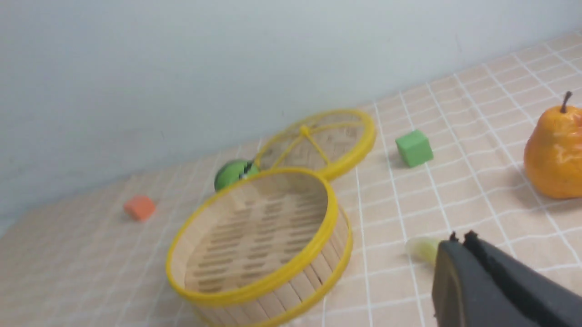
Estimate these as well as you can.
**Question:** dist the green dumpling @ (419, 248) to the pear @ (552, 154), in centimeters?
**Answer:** 15.4 centimeters

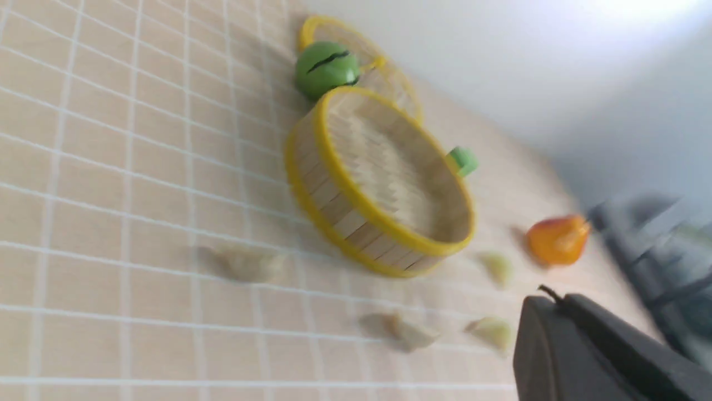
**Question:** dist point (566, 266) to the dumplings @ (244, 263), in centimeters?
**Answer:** 59.9 centimeters

